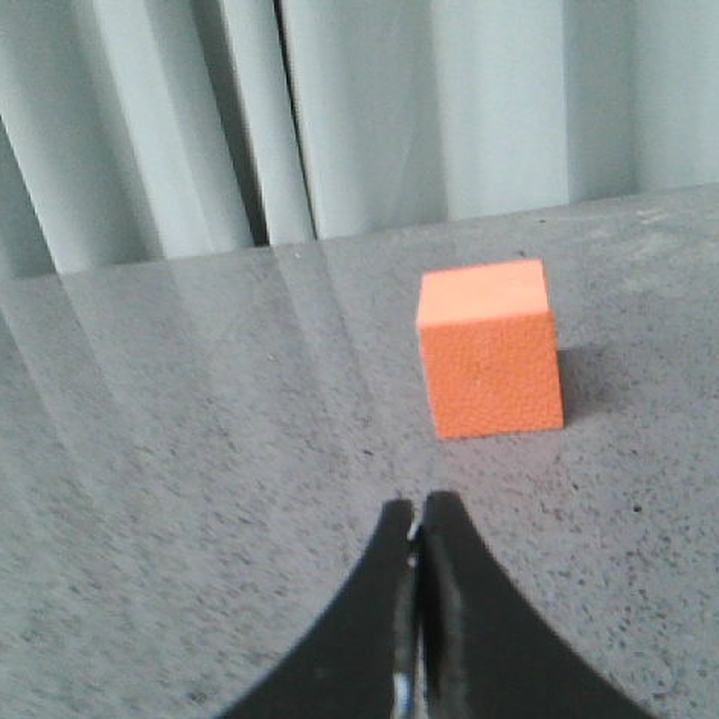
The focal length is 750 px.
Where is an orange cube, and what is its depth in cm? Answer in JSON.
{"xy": [486, 323], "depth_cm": 31.9}
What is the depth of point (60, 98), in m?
0.663
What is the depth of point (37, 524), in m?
0.345
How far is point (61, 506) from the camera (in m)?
0.354
